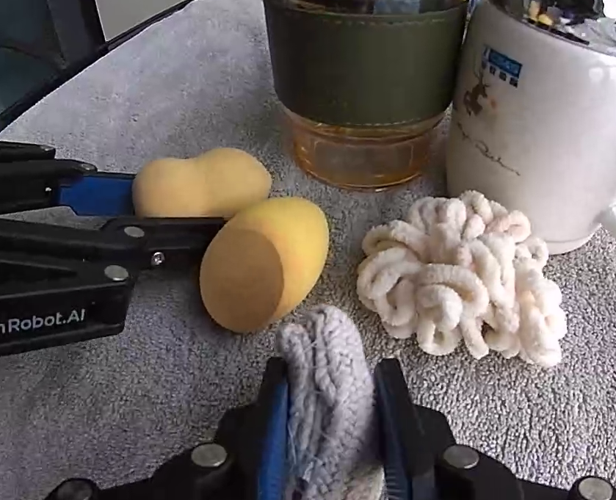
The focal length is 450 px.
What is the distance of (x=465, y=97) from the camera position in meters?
0.167

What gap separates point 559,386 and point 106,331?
6.01 inches

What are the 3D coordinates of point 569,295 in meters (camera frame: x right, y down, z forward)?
(0.110, 0.019, 0.166)

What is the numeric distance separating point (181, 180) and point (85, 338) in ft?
0.260

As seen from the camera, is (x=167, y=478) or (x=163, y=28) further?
(x=163, y=28)

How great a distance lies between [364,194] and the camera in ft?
0.701

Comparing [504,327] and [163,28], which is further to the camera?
[163,28]

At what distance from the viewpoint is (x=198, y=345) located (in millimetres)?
164

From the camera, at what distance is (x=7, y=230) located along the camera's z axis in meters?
0.108

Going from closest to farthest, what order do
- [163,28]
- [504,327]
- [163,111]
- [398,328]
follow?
[504,327], [398,328], [163,111], [163,28]

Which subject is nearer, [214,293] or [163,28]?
[214,293]

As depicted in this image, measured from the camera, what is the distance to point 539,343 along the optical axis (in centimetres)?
12.4

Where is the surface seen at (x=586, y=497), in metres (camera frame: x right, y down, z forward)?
(0.048, 0.043, 0.058)

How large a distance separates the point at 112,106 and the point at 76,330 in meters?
0.245

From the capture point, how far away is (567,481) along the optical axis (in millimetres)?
117

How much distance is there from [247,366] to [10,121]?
1.070 ft

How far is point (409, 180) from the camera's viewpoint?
0.701 feet

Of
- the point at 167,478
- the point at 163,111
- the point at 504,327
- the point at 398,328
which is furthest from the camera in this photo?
the point at 163,111

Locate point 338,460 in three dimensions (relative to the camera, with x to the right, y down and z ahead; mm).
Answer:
(7, 50, 99)

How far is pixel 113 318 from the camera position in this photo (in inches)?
4.50

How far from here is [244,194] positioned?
0.177 metres

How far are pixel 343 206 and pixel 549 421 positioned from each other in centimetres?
12.9

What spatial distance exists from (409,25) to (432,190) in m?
0.086
